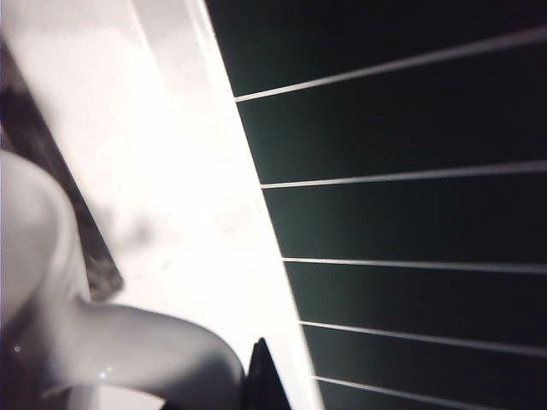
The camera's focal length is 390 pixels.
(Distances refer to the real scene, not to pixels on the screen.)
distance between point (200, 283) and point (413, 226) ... 19.2 centimeters
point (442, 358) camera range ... 34.5 centimeters
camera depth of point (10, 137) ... 21.2 centimeters
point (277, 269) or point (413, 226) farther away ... Point (277, 269)
